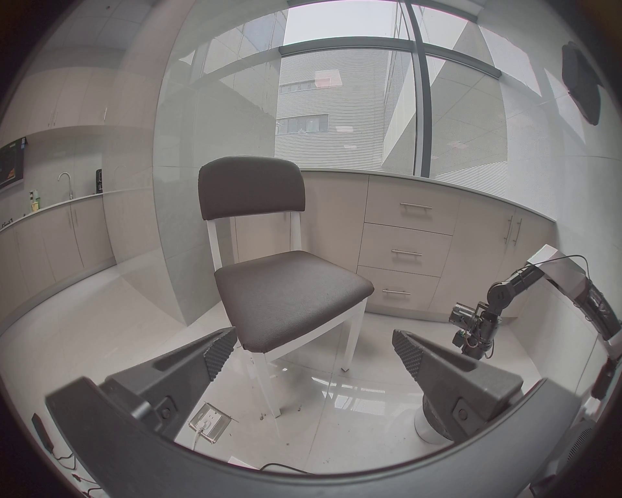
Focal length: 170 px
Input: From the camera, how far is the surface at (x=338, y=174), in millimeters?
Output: 742
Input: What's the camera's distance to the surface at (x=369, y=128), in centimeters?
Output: 106.2
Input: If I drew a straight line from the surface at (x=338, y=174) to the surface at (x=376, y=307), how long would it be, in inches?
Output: 30.7
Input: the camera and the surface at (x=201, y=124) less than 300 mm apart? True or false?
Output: False.
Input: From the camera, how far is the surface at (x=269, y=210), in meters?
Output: 0.599
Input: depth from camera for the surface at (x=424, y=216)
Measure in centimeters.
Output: 67.9
